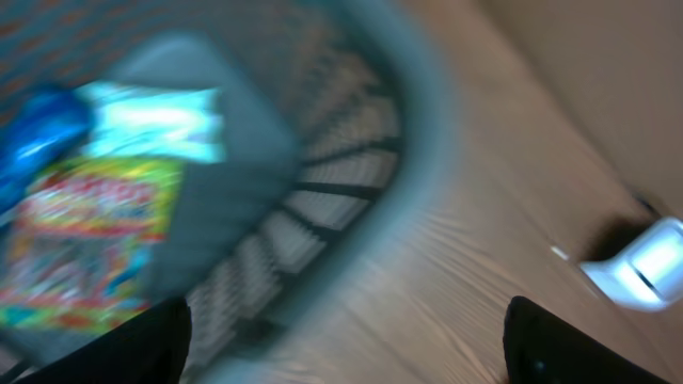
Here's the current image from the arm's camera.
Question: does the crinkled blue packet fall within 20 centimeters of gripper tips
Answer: No.

